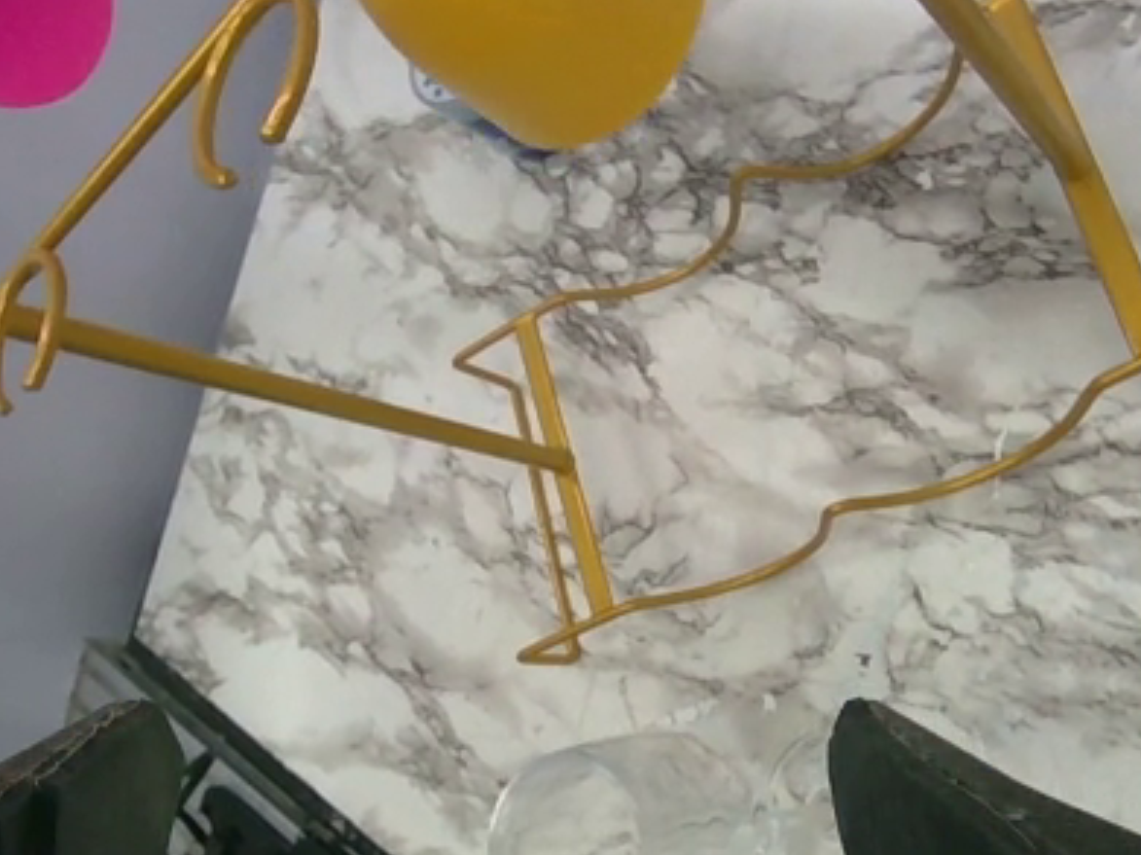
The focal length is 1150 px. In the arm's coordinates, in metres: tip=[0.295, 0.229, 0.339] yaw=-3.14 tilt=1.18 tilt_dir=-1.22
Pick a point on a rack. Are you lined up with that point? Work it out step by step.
Rack: pixel (993, 33)
Spot straight below the gripper: (1135, 763)
Error right in the picture ≈ 0.021 m, after correcting for the viewing angle (in raw pixels, the point is left of the landing spot)
Error up in the picture ≈ 0.188 m
Picture right, in the arm's axes = (cos(yaw), sin(yaw)) = (cos(-3.14), sin(-3.14)) = (-1.000, -0.002)
Picture up, in the arm's axes = (-sin(yaw), cos(yaw)) = (0.002, -1.000)
Move = error right * picture right + error up * picture up = 0.021 * (-1.000, -0.002) + 0.188 * (0.002, -1.000) = (-0.021, -0.188) m
New position = tip + move = (0.295, 0.229) + (-0.021, -0.188) = (0.274, 0.041) m
Distance to move = sqrt((-0.021)^2 + (-0.188)^2) = 0.189 m
Lined up (within 0.02 m)? 0.189 >= 0.02, so no
